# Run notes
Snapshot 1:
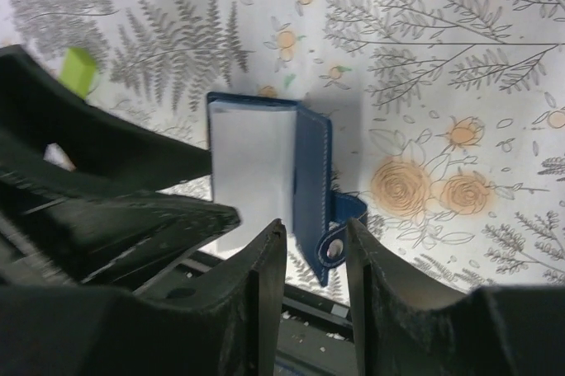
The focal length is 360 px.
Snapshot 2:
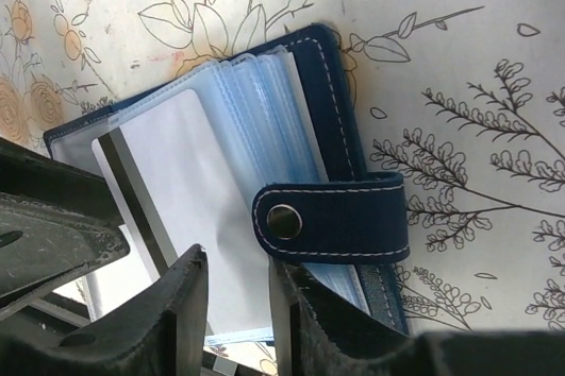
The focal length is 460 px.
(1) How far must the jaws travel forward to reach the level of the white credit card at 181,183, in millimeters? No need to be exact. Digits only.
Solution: 23
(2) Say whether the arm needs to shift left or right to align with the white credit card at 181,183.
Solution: left
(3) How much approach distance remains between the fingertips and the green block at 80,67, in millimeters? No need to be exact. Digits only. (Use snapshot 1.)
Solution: 207
